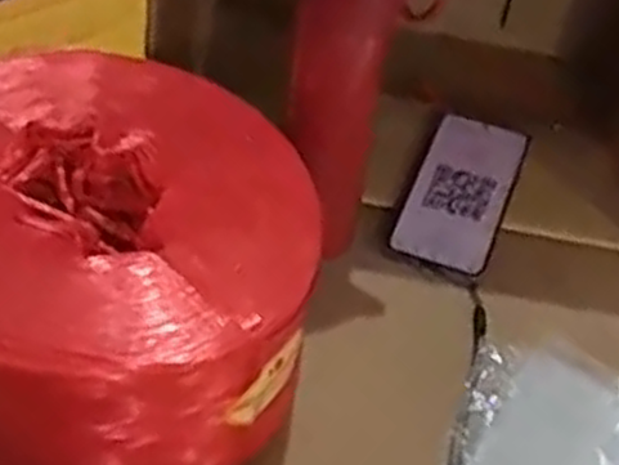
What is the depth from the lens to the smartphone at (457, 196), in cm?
77.3
